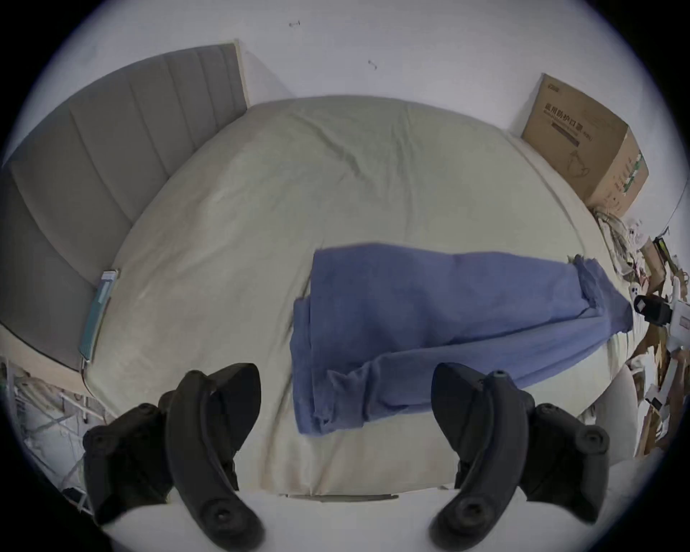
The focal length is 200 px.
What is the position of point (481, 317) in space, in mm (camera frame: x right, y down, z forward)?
(136, 41, 173)

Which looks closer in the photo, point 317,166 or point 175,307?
point 175,307

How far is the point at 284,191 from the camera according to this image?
276 mm

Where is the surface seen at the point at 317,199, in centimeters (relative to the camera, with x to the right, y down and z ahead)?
(-3.9, -10.6, 26.6)

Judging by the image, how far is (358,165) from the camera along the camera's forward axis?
0.31 m

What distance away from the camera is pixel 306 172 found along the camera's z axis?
11.89 inches

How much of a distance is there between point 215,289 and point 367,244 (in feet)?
0.58

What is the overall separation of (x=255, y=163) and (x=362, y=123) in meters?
0.31

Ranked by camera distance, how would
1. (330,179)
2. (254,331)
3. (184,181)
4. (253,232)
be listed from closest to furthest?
(254,331) < (253,232) < (330,179) < (184,181)

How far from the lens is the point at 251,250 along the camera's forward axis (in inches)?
8.80

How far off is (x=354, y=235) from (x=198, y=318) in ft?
0.65

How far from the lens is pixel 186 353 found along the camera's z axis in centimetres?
16.0

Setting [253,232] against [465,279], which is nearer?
[465,279]

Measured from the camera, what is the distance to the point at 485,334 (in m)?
0.16

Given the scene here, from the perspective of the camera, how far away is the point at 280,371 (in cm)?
15.9

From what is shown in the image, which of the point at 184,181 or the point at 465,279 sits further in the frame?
the point at 184,181

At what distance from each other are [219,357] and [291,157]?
0.35m

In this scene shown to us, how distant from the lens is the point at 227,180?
0.993ft

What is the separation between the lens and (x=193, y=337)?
0.554 feet

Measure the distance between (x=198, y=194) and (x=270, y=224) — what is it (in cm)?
19.3

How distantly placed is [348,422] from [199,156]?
0.64 m

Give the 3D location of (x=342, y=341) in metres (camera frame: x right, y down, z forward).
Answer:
(-0.003, 0.054, 0.165)

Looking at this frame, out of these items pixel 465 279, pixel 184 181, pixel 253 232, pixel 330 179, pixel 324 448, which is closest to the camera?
pixel 324 448
